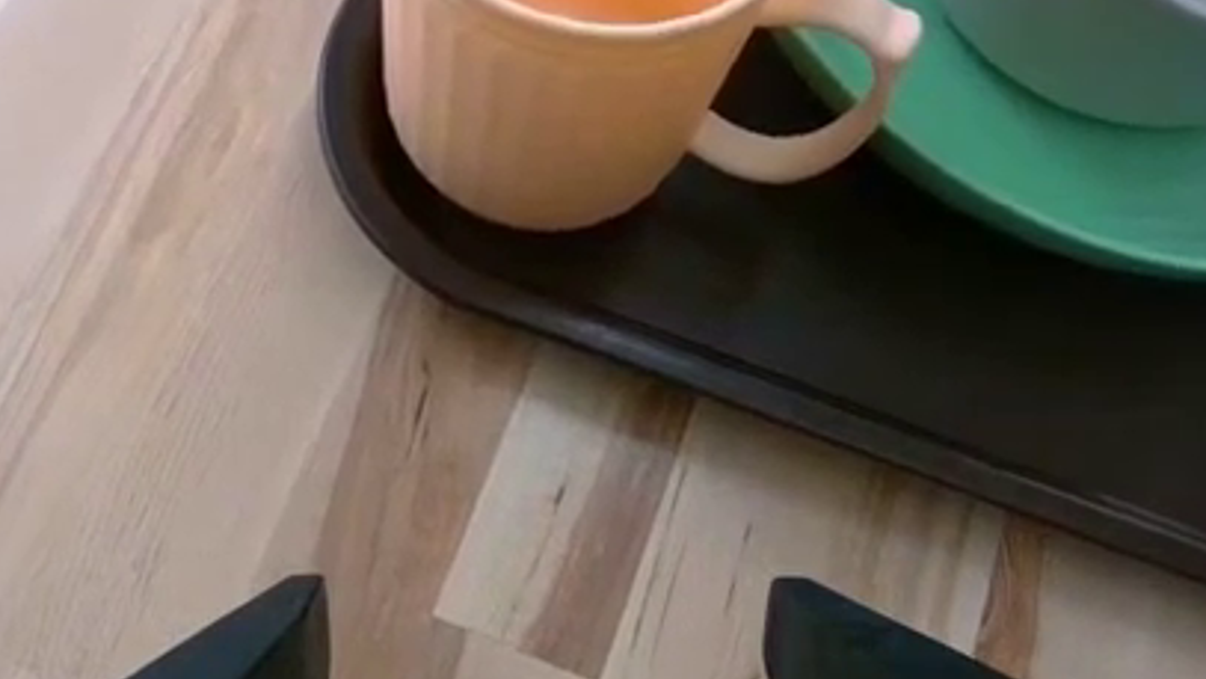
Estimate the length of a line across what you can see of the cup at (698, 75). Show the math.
Actual span: about 11.5 cm
Edges: (386, 75), (896, 75)
Span in pixels = 896 - 386 = 510 px
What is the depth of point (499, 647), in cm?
23.6
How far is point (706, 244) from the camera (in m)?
0.266
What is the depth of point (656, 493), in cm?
25.0
